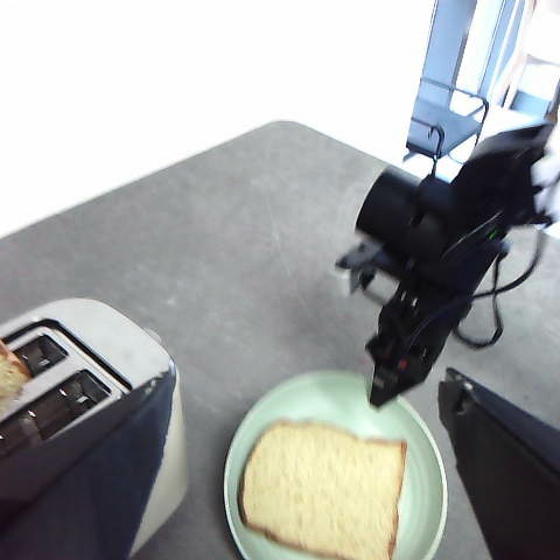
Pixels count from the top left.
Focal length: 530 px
To be in line with the bread at <323, 488>, the fingertips should slide 0.016 m to the right.
To be in line with the toaster at <100, 350>, the fingertips should slide 0.164 m to the left.
From the lens, the bread at <323, 488> is about 0.509 m away.
To aim directly at the bread at <323, 488>, the end effector must shift, in its own camera frame, down.
